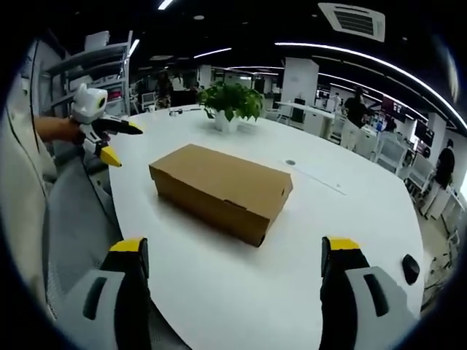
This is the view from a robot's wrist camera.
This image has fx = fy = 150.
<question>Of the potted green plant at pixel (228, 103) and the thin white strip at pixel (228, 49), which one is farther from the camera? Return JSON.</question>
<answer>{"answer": "thin white strip"}</answer>
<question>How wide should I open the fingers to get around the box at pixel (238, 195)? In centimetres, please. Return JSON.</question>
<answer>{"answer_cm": 16.2}</answer>
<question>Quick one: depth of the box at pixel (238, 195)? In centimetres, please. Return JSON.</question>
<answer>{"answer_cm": 26.4}</answer>
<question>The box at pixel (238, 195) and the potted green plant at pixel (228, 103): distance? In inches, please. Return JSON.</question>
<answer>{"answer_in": 23.7}</answer>
